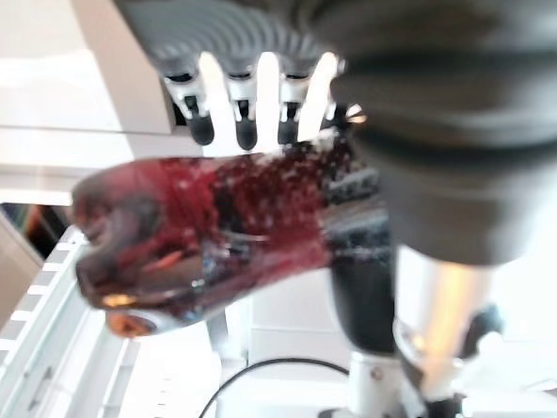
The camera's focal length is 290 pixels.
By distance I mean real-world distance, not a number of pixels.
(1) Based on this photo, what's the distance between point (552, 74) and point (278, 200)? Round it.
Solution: It comes to 6 cm.
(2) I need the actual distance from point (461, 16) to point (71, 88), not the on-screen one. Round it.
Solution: About 27 cm, straight-line.
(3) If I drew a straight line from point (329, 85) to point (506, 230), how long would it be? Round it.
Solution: Best guess: 4 cm.
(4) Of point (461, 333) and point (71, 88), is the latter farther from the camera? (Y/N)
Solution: Y
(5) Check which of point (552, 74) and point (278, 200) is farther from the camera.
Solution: Looks like point (278, 200).
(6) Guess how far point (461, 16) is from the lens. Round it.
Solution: Roughly 4 cm.
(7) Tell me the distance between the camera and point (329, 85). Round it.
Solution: 6 cm, roughly.
